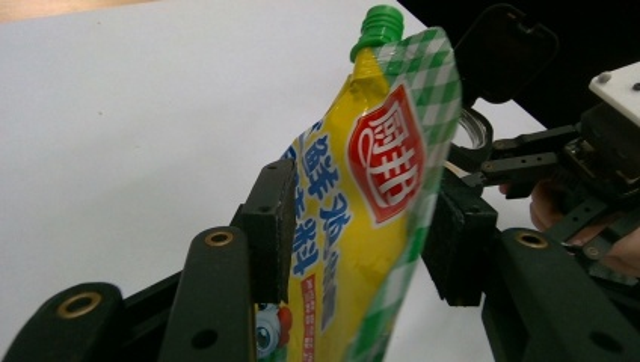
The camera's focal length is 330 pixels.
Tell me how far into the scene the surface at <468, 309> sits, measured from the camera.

0.295 m.

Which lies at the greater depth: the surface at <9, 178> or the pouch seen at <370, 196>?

The surface at <9, 178> is farther.

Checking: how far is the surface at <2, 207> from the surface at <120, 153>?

Around 0.075 m.

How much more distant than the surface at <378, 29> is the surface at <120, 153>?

by 0.125 m

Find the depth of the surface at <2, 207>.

0.205 m, roughly.

